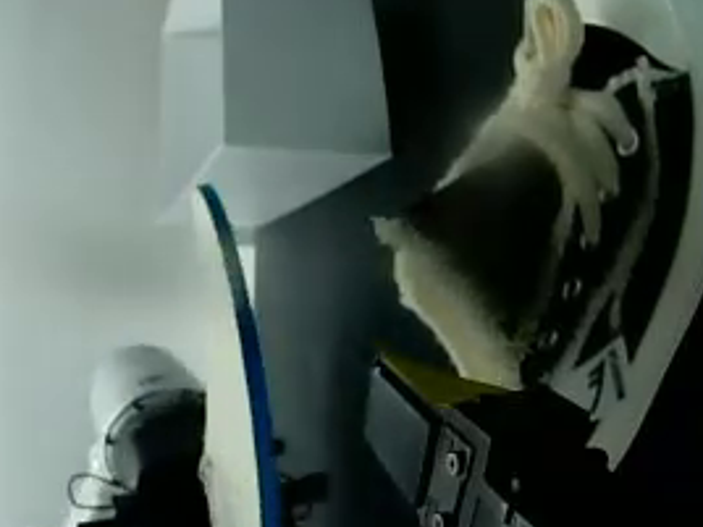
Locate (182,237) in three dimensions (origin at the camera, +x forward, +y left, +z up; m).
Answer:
(1.577, 0.496, 0.075)

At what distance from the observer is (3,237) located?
1.340 meters

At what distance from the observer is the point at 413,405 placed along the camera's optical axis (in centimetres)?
10.2

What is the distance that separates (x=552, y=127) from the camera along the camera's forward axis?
180 millimetres

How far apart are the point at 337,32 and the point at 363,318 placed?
0.244 meters

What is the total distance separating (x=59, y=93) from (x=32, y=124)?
0.415 feet

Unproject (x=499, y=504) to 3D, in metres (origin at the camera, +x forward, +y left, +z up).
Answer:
(0.073, -0.023, -0.034)

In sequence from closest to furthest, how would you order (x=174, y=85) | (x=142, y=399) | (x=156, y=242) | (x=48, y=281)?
(x=142, y=399)
(x=174, y=85)
(x=48, y=281)
(x=156, y=242)

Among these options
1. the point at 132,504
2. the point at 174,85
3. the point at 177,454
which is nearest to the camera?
the point at 132,504

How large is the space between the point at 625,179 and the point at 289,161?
12.00 inches

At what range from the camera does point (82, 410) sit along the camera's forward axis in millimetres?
1433

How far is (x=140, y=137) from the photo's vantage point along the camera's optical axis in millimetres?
1521

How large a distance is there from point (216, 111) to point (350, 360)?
43.2 cm

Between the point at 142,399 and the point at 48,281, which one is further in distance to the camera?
the point at 48,281

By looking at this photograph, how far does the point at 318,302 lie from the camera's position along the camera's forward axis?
582mm

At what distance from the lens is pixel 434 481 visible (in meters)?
0.095

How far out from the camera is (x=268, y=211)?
25.53 inches

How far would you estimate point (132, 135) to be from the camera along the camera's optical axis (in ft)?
4.952

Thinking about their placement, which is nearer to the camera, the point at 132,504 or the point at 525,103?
the point at 525,103

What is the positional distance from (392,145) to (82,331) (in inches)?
51.13

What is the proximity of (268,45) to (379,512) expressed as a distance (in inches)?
15.49

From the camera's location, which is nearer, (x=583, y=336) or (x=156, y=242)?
(x=583, y=336)

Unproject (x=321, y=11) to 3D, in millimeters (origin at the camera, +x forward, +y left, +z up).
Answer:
(430, 17, 207)
